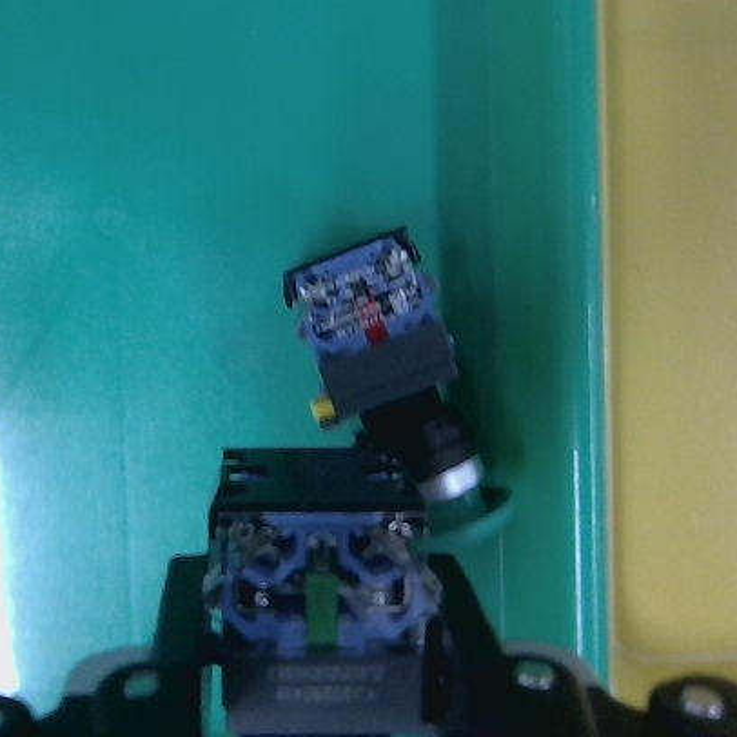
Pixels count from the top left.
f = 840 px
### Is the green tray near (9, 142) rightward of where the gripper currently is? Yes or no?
No.

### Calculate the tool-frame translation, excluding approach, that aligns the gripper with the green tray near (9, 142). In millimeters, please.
Left: 78 mm, up: 93 mm.

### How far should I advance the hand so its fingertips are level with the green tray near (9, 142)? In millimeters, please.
Approximately 84 mm.

